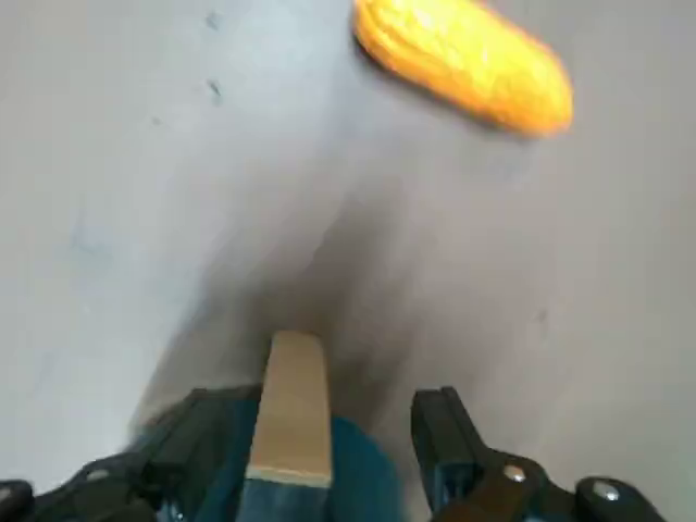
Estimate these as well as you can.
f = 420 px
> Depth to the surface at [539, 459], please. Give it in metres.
0.346 metres
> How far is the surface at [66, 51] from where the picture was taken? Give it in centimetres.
21.8 centimetres
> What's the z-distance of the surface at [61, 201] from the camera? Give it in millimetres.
240 millimetres
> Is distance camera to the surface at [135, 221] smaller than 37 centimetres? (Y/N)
Y
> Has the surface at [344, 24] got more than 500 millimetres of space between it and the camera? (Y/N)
N
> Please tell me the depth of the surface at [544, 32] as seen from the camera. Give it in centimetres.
24.3 centimetres
